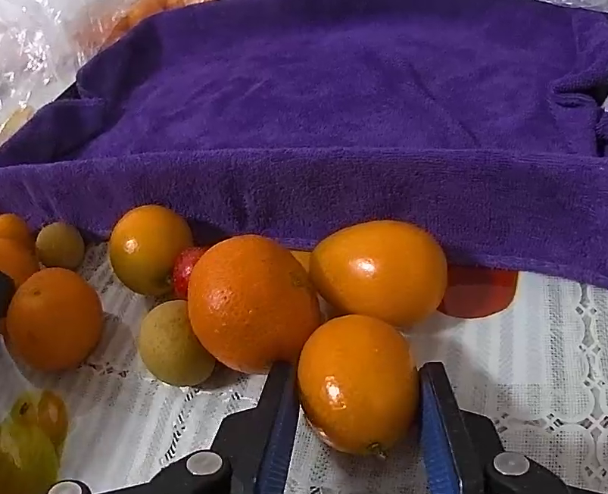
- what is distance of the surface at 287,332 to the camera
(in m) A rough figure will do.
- approx. 0.12 meters
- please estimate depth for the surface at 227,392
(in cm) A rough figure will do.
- approx. 14 centimeters
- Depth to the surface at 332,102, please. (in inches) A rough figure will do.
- approx. 9 inches
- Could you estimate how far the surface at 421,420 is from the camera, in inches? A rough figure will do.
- approx. 4 inches
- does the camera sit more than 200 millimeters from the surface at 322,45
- yes
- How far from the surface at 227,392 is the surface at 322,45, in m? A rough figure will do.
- approx. 0.23 meters
